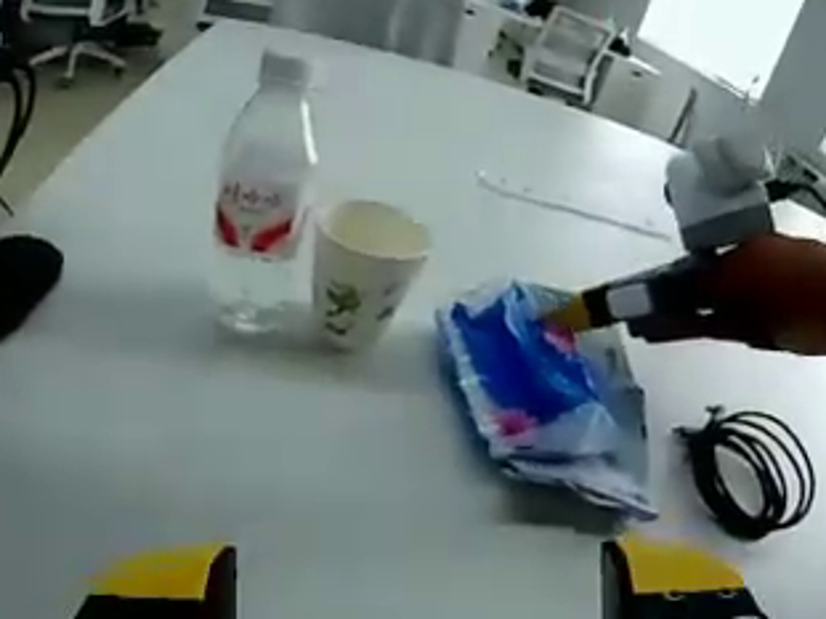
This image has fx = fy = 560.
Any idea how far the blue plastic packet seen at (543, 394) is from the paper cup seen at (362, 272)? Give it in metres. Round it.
0.13

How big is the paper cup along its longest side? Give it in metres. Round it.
0.09

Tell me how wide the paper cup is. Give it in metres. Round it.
0.06

